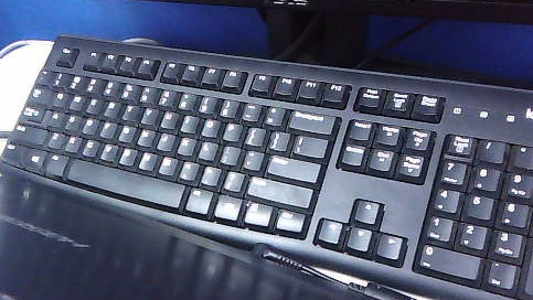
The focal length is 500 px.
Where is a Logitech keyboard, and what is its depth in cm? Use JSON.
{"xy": [422, 185], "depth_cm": 32.9}
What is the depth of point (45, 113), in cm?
45.2
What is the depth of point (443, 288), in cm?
30.5
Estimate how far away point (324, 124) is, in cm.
36.1
